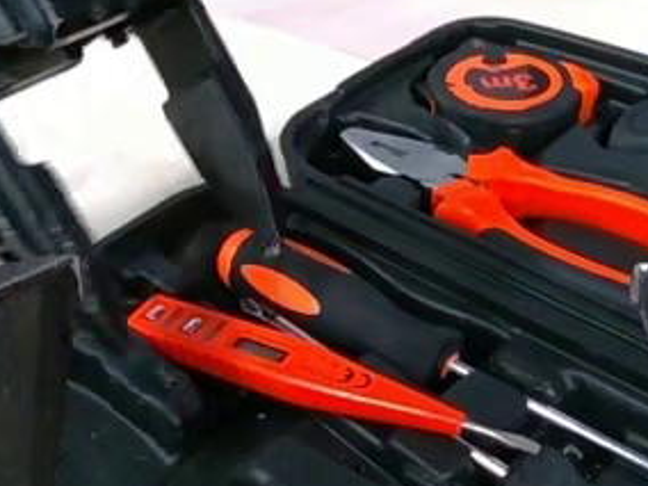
The range from the camera to the spot at pixel 238,434 is 9 in.
Comparing how far the spot at pixel 322,58 and the tape measure at 507,83 are from the camera, the nearer is the tape measure at 507,83.
The camera is separated from the spot at pixel 614,434 by 9 in.
The distance from the tape measure at 507,83 to the spot at pixel 238,434 is 7 in.
The spot at pixel 39,420 is at a depth of 3 in.
From the viewpoint of this photo, the spot at pixel 471,320 is 10 in away.
